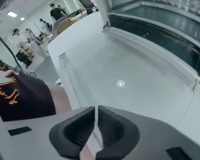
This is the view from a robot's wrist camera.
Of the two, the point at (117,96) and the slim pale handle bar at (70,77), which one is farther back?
the slim pale handle bar at (70,77)
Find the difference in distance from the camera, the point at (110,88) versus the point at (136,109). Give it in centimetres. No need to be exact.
4 centimeters
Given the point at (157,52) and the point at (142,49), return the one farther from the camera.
the point at (142,49)
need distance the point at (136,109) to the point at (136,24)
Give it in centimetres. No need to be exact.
23 centimeters
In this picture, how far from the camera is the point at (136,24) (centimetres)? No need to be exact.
17 centimeters
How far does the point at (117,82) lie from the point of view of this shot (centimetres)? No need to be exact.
19 centimeters
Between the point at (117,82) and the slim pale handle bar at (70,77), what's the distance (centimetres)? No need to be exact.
15 centimeters
